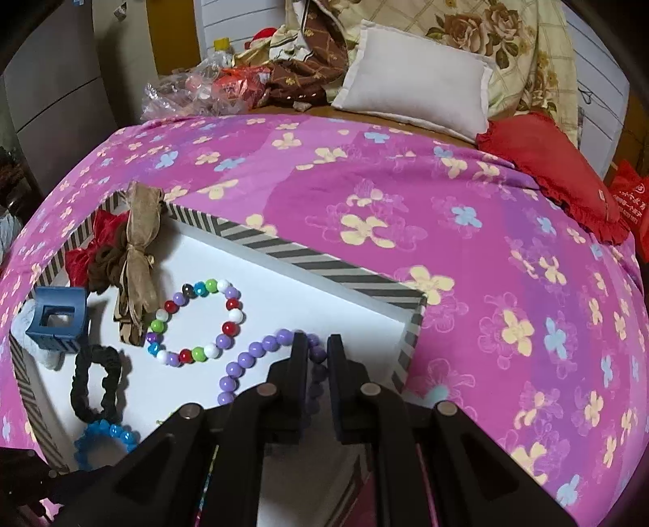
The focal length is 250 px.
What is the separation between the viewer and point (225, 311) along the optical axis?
159 millimetres

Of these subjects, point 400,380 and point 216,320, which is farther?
point 216,320

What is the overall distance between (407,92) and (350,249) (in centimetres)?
53.9

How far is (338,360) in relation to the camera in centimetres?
9.9

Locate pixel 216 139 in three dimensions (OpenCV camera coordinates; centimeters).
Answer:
(-16.8, -24.1, 36.1)

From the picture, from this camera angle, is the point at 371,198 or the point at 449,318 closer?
the point at 449,318

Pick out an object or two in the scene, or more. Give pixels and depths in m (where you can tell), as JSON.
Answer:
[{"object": "red cushion", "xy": [555, 170]}, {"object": "white pillow", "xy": [417, 85], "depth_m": 0.435}, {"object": "purple bead bracelet", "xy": [251, 356]}, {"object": "pink flowered bedspread", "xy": [467, 243], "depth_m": 0.195}]

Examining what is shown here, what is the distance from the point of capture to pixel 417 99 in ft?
1.458

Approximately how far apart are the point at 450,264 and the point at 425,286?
0.036 metres

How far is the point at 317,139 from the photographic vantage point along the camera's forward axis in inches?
12.52

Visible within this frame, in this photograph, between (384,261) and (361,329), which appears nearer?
(361,329)

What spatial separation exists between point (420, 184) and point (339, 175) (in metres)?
0.091

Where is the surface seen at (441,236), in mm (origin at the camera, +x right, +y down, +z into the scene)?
(116, -37, 201)

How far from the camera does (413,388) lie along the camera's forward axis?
12.7 cm

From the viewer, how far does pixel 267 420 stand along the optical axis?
2.67 inches

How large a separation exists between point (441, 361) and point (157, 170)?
0.434 metres

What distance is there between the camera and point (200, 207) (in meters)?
0.220

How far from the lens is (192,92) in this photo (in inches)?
22.67
